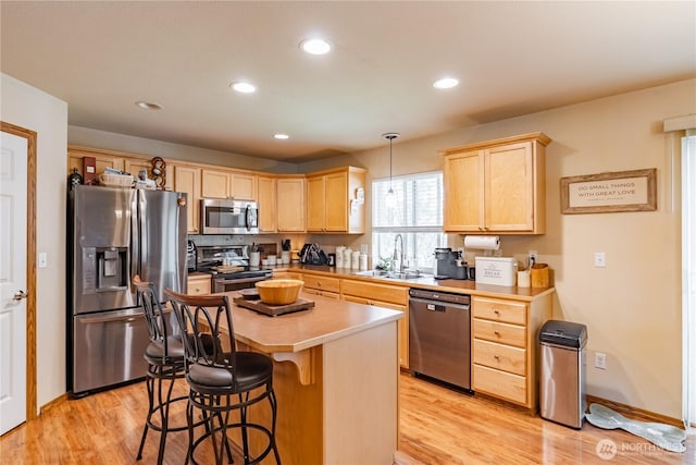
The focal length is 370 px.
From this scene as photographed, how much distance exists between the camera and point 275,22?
6.16ft

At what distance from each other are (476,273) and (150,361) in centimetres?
275

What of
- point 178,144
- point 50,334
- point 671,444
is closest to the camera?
point 671,444

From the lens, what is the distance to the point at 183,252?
3668mm

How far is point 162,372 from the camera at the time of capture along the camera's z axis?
2053 millimetres

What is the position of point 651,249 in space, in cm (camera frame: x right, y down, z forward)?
(228, 13, 275)

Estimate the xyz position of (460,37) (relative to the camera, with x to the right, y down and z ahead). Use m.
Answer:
(0.62, -1.08, 2.03)

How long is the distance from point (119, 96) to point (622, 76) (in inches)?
147

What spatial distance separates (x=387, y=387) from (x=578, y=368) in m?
1.44

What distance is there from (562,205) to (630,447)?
1798 mm

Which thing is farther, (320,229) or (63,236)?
(320,229)

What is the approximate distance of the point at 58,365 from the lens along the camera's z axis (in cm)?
296

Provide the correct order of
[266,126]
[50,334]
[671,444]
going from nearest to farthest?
[671,444], [50,334], [266,126]

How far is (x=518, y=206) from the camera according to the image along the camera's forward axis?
10.3 ft

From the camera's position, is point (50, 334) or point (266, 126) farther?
point (266, 126)

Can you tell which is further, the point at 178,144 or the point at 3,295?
the point at 178,144

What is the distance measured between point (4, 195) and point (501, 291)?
3729 millimetres

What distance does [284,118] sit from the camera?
137 inches

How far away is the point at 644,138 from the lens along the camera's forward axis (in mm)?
2777

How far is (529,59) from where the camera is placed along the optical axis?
2.28 meters

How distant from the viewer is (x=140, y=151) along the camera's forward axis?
13.7 ft

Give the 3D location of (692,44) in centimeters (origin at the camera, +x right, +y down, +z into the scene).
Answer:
(198, -108, 211)

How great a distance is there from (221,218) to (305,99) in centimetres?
213
